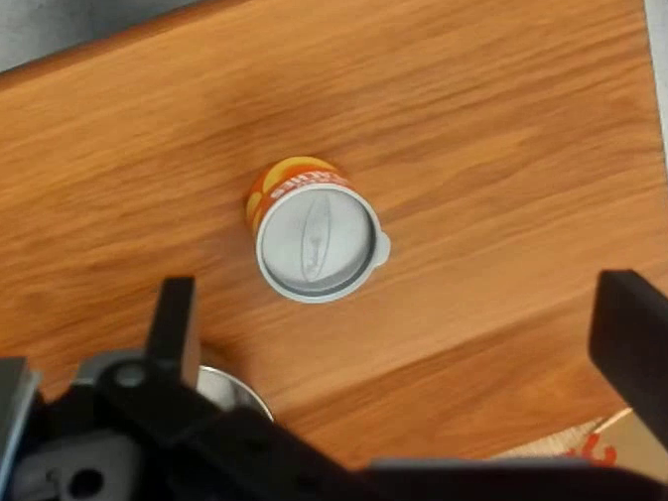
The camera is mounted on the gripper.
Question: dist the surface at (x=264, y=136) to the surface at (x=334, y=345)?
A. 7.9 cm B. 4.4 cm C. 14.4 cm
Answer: C. 14.4 cm

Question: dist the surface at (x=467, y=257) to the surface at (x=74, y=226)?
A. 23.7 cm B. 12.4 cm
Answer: A. 23.7 cm

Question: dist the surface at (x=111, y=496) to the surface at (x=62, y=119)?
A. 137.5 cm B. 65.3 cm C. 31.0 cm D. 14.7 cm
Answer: C. 31.0 cm

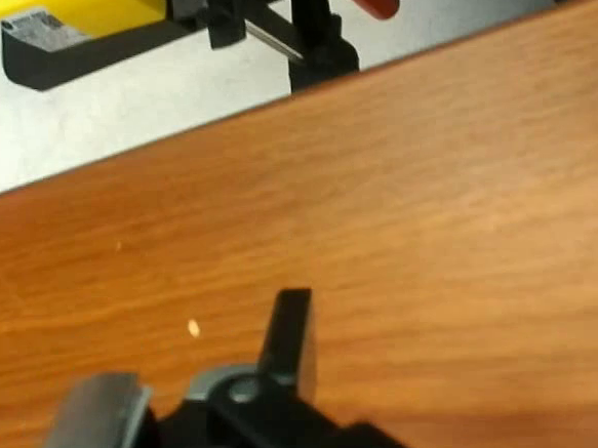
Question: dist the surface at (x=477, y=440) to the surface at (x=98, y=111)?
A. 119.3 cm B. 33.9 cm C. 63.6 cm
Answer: A. 119.3 cm

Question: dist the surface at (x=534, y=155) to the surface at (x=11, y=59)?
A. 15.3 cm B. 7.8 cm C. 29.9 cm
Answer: C. 29.9 cm

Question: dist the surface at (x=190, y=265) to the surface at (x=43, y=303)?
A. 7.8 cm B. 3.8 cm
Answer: A. 7.8 cm

